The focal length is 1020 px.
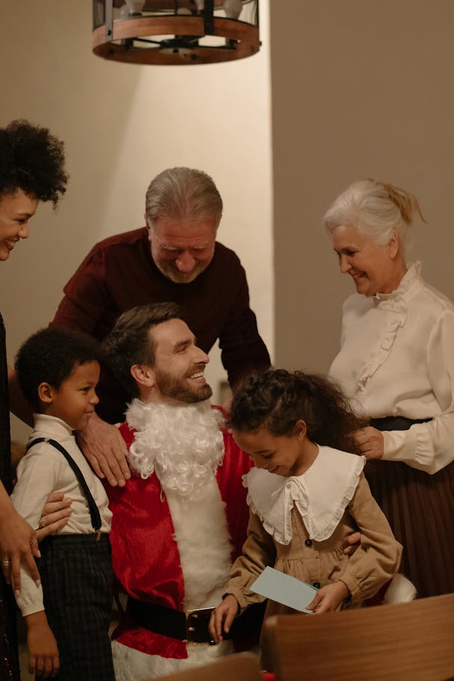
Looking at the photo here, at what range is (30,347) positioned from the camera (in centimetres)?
254

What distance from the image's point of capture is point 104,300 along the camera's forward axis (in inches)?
127

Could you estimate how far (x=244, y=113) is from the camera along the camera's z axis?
22.6 ft

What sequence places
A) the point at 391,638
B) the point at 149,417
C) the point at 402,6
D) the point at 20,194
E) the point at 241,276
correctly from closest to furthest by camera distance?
1. the point at 391,638
2. the point at 20,194
3. the point at 149,417
4. the point at 241,276
5. the point at 402,6

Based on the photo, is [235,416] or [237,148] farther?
[237,148]

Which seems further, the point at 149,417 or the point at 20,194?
the point at 149,417

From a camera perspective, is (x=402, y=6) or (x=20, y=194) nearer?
(x=20, y=194)

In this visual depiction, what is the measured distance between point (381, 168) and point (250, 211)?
1895mm

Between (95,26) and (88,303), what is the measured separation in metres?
0.84

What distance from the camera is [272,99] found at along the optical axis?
540 centimetres

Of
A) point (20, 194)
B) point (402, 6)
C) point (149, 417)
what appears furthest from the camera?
point (402, 6)

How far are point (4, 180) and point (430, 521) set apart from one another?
1522 millimetres

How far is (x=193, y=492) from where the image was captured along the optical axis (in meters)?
2.67

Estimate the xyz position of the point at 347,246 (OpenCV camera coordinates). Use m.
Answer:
(0.34, -0.27, 2.91)

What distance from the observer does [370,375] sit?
293 cm

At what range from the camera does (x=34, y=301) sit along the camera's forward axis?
5.96 m

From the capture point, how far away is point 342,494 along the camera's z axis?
2476 mm

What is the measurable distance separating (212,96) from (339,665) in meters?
5.57

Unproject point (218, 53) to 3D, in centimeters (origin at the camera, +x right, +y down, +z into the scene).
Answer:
(-3, -85, 299)

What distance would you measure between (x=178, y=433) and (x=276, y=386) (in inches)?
12.6

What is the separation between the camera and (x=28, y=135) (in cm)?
235

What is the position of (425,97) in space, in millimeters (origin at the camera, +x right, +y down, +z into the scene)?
(964, -1182, 4965)

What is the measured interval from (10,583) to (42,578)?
153 millimetres
